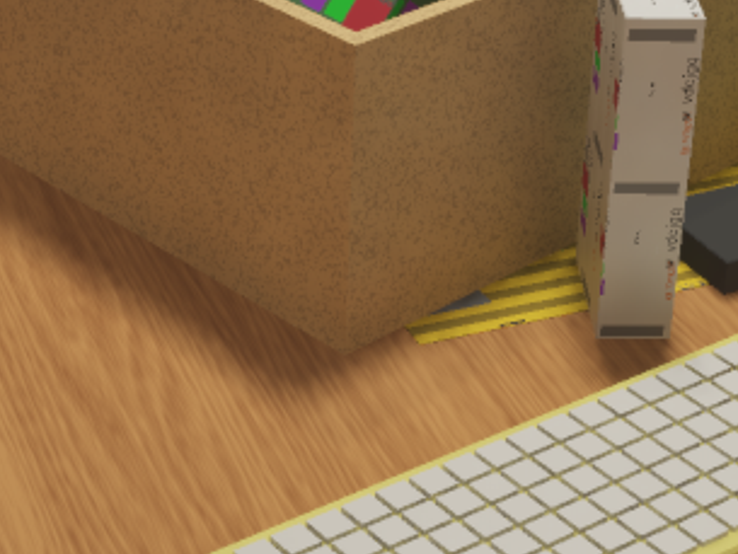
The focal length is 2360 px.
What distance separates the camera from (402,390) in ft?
3.790

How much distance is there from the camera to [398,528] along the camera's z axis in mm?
1030

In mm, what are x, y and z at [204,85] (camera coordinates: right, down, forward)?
(-83, -96, 1189)

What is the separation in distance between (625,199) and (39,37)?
34.1 centimetres

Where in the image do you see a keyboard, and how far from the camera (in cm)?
[627,499], 105.4 cm

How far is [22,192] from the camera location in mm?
1316

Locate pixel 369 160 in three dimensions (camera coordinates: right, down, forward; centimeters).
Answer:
(0.0, -5.6, 113.4)

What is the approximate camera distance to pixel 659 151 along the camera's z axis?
45.15 inches

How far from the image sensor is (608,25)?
1.161 meters

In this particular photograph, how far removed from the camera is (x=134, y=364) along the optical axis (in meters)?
1.168

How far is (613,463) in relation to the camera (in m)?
1.078

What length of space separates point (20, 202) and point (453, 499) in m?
0.372

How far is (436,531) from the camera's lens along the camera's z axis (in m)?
1.029
